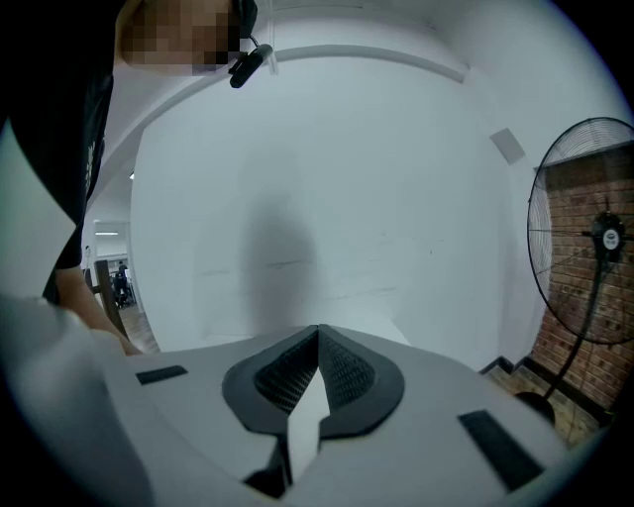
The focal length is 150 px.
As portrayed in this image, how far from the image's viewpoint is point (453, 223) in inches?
19.60

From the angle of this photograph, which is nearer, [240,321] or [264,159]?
[264,159]

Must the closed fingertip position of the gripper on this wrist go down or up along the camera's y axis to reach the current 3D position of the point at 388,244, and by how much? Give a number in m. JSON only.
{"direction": "up", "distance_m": 0.083}

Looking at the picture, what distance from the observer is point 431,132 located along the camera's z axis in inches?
18.50

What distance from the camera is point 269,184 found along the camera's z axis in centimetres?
50.8

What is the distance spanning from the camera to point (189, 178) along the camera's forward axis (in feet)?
1.665

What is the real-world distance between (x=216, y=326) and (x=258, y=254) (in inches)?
15.81

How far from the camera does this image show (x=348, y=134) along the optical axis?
1.594 ft

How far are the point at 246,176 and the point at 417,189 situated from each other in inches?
26.10

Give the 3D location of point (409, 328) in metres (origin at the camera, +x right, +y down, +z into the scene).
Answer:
(0.372, 0.316, 0.528)

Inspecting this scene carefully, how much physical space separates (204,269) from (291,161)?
561 mm

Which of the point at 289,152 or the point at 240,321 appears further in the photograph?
the point at 240,321

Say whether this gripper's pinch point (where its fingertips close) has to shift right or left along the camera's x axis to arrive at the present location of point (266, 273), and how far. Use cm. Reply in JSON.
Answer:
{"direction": "left", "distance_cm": 18.9}

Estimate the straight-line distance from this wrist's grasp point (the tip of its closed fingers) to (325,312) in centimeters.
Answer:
46.1

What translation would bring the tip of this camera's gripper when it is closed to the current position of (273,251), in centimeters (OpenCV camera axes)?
(-15.9, -5.8, 41.9)

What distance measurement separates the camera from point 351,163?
49.6 centimetres

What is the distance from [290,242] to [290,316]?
0.923 ft

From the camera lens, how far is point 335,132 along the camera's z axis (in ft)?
1.596

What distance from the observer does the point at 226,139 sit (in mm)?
492

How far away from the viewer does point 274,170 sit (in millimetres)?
503

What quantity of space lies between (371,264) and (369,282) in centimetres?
6.6

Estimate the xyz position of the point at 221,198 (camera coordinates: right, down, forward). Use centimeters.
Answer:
(-39.2, -21.4, 51.4)

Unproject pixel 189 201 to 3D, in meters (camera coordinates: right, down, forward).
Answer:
(-0.572, -0.224, 0.516)

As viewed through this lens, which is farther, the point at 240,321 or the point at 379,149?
the point at 240,321

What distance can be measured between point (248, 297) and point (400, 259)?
60.0 cm
